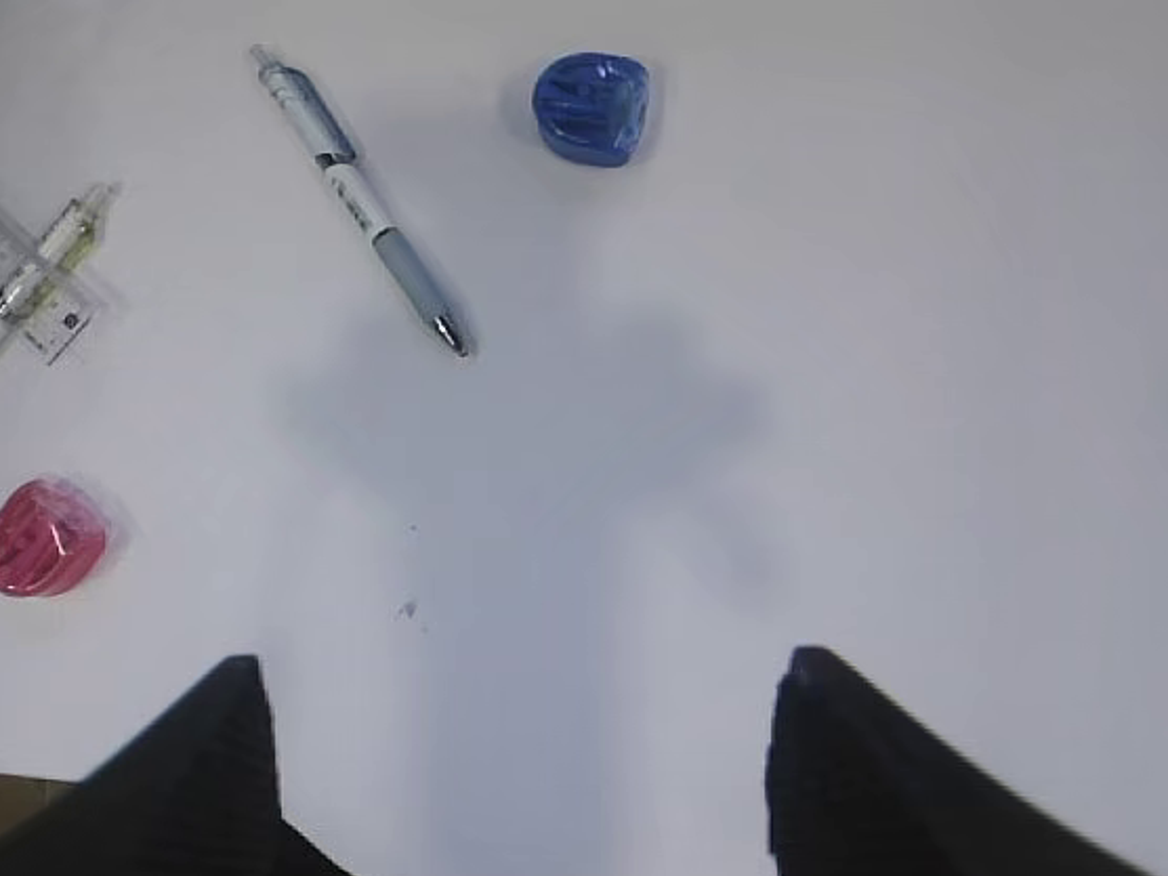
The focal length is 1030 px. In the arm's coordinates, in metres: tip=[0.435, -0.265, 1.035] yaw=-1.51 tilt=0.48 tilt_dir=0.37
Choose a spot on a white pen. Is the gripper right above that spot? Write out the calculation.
White pen: at (70, 236)
Where the gripper would land: (610, 555)
Error right in the image ≈ -0.210 m
Error up in the image ≈ 0.124 m
Image right, in the arm's axes = (cos(yaw), sin(yaw)) = (cos(-1.51), sin(-1.51)) = (0.061, -0.998)
Image up, in the arm's axes = (-sin(yaw), cos(yaw)) = (0.998, 0.061)
Move = error right × image right + error up × image up = -0.210 × (0.061, -0.998) + 0.124 × (0.998, 0.061) = (0.111, 0.217) m
Goal = tip + move = (0.435, -0.265) + (0.111, 0.217) = (0.546, -0.048) m
Distance to move = √(0.111² + 0.217²) = 0.244 m
Lined up (within 0.02 m)? 0.244 ≥ 0.02, so no
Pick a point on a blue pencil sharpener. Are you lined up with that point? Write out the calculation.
Blue pencil sharpener: at (589, 99)
Where the gripper would land: (610, 555)
Error right in the image ≈ -0.007 m
Error up in the image ≈ 0.166 m
Image right, in the arm's axes = (cos(yaw), sin(yaw)) = (cos(-1.51), sin(-1.51)) = (0.061, -0.998)
Image up, in the arm's axes = (-sin(yaw), cos(yaw)) = (0.998, 0.061)
Move = error right × image right + error up × image up = -0.007 × (0.061, -0.998) + 0.166 × (0.998, 0.061) = (0.165, 0.017) m
Goal = tip + move = (0.435, -0.265) + (0.165, 0.017) = (0.600, -0.248) m
Distance to move = √(0.165² + 0.017²) = 0.166 m
Lined up (within 0.02 m)? 0.166 ≥ 0.02, so no
